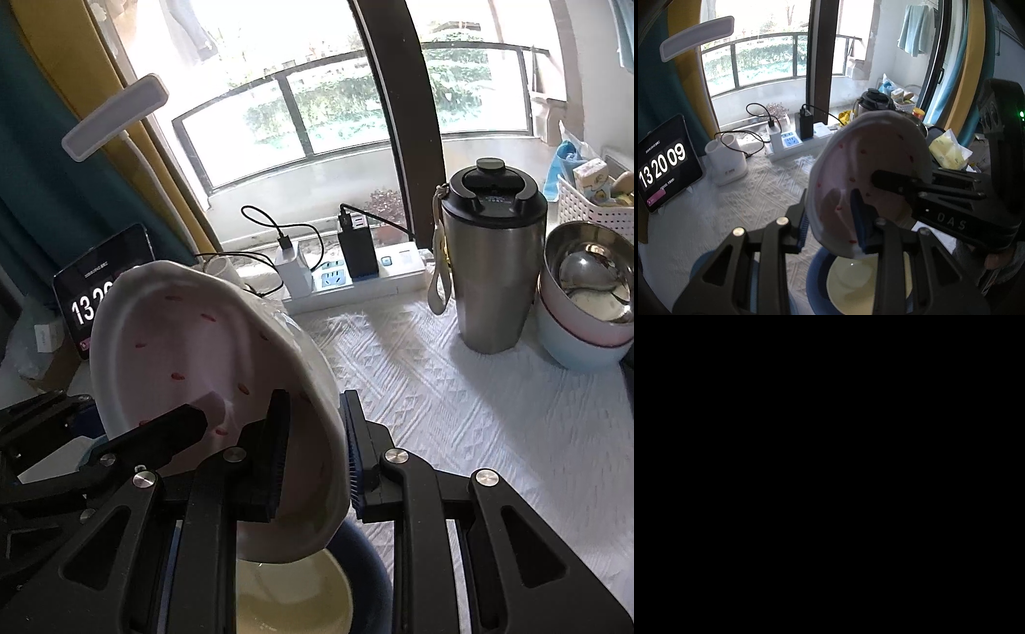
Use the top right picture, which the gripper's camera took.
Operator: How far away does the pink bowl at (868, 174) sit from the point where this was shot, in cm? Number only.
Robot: 14.5
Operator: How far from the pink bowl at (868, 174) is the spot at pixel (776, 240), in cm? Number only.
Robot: 10.8
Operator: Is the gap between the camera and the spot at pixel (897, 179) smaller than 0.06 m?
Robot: No
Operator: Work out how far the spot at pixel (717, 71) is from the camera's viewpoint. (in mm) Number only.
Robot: 1080
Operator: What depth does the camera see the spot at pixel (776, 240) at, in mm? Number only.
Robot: 61
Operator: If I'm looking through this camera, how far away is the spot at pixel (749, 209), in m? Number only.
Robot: 0.249
